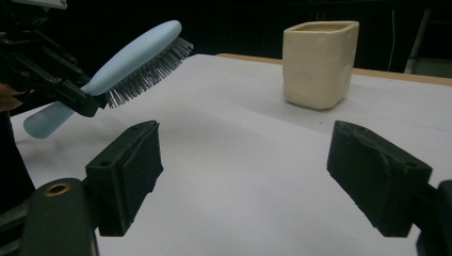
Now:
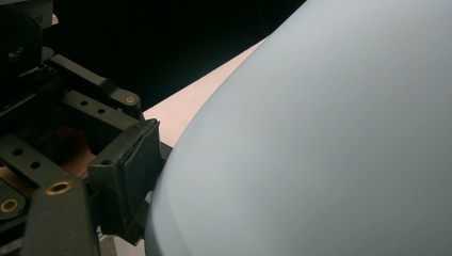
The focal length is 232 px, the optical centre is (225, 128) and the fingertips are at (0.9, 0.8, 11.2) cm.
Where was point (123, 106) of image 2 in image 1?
[69, 60]
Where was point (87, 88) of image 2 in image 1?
[52, 47]
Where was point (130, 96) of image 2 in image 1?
[72, 57]
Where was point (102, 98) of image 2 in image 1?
[59, 54]
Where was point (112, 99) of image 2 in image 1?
[63, 56]
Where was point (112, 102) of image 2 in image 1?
[64, 57]
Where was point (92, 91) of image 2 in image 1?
[54, 49]
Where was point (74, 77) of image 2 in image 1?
[46, 41]
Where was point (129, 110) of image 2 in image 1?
[70, 62]
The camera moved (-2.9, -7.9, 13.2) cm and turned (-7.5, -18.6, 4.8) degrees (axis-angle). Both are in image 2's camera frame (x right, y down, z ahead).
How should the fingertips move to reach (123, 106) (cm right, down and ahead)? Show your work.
Match in image 1: (69, 60)
Lens distortion: small
Corrected for the turn = (69, 60) rotated by (7.5, 18.6, -4.8) degrees = (152, 47)
Parallax in y = 47 - 106 = -59 px
Pixels from centre = 47 - 128 = -81 px
Depth = (focal length * move down - pixels from centre * move ahead) / parallax = (232 * (-7.9) - (-81) * 13.2) / (-59) = (-1832.8 - (-1069.2)) / (-59) = -763.6 / (-59) = 12.9 cm
Right of the camera = (x - centre x) * depth / focal length = (123 - 225) * 12.9 / 232 = -5.7 cm
Down from the camera = (y - centre y) * depth / focal length = (106 - 128) * 12.9 / 232 = -1.2 cm
From the fingertips = (right, down, depth) - fingertips = (-5.7, -1.2, 12.9) - (0.9, 0.8, 11.2) = (-6.6, -2.0, 1.7) cm
Between the fingers? no
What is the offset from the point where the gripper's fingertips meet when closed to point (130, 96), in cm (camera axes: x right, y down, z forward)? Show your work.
Match in image 1: (72, 57)
Lens distortion: small
Corrected for the turn = (72, 57) rotated by (7.5, 18.6, -4.8) degrees = (154, 44)
Parallax in y = 44 - 96 = -52 px
Pixels from centre = 44 - 128 = -84 px
Depth = (focal length * move down - pixels from centre * move ahead) / parallax = (232 * (-7.9) - (-84) * 13.2) / (-52) = (-1832.8 - (-1108.8)) / (-52) = -724 / (-52) = 13.9 cm
Right of the camera = (x - centre x) * depth / focal length = (130 - 225) * 13.9 / 232 = -5.7 cm
Down from the camera = (y - centre y) * depth / focal length = (96 - 128) * 13.9 / 232 = -1.9 cm
From the fingertips = (right, down, depth) - fingertips = (-5.7, -1.9, 13.9) - (0.9, 0.8, 11.2) = (-6.6, -2.7, 2.7) cm
Between the fingers? no
